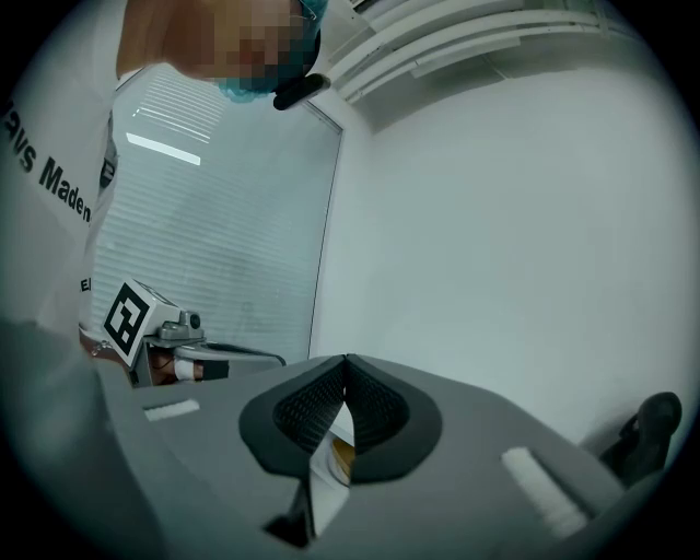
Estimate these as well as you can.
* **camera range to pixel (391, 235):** 81 cm.
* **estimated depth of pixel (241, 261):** 55 cm.
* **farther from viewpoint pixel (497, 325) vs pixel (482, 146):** Pixel (482, 146).
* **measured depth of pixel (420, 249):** 70 cm.
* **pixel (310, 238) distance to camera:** 75 cm.
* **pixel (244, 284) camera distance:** 55 cm.
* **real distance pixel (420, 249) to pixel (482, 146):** 65 cm.
